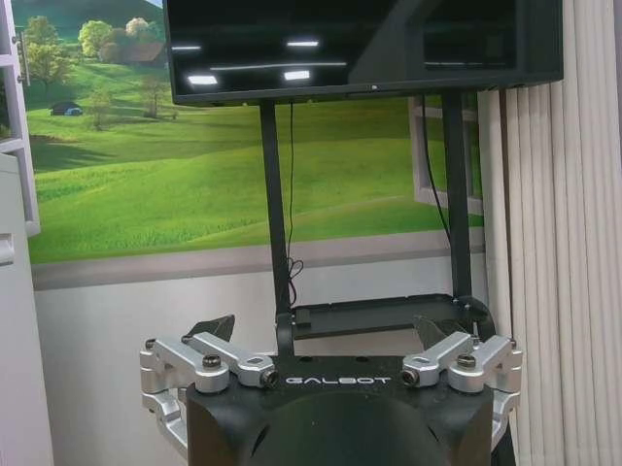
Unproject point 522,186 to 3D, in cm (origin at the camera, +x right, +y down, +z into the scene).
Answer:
(59.7, -13.6, 104.3)

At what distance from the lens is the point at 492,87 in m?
0.981

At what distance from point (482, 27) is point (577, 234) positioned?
0.615 metres

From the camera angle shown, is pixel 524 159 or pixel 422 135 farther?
pixel 422 135

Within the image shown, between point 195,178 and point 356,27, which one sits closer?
point 356,27

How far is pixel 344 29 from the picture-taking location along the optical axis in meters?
0.900

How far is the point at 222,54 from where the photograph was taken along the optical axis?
890 millimetres

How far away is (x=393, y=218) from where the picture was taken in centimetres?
118.7

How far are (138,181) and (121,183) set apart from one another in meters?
0.052

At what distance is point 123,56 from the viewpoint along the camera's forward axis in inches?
44.87

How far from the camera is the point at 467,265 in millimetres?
1077

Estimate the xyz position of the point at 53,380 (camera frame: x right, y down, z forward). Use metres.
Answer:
(-0.802, 0.459, 1.201)

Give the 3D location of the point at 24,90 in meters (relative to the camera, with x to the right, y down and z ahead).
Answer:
(-0.849, -0.441, 1.141)

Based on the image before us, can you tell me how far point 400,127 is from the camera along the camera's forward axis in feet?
3.831

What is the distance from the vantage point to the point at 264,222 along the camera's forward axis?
118.1 cm

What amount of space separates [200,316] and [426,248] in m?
0.743

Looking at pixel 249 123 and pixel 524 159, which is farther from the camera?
pixel 249 123

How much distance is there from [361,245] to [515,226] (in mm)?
437

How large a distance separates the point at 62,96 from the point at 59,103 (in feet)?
0.074

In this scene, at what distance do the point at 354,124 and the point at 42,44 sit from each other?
96.9 cm

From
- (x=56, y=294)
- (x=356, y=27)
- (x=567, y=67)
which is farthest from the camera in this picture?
(x=56, y=294)

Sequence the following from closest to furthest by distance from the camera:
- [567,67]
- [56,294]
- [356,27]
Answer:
[356,27] → [567,67] → [56,294]

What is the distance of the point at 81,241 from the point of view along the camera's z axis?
46.24 inches
